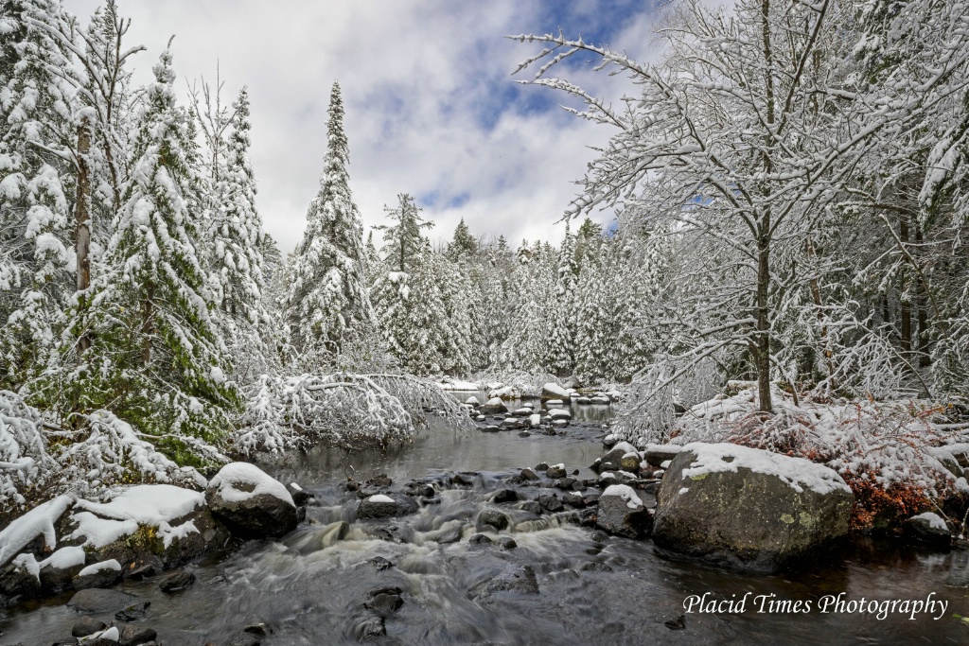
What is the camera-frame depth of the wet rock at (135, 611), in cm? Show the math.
Edges: (114, 616), (150, 604)
Physical size parallel to the image plane: about 41.3 cm
Apparent size = sqrt((150 - 114)^2 + (616 - 604)^2) = 38 px
Focal length: about 470 px
Distance = focal length * physical size / apparent size = 470 * 41.3 / 38 = 510.8 cm
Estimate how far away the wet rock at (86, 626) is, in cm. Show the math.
Edges: (71, 634), (105, 623)
Physical size parallel to the image plane: about 35.2 cm
Apparent size = sqrt((105 - 71)^2 + (634 - 623)^2) = 36 px
Distance = focal length * physical size / apparent size = 470 * 35.2 / 36 = 459.6 cm
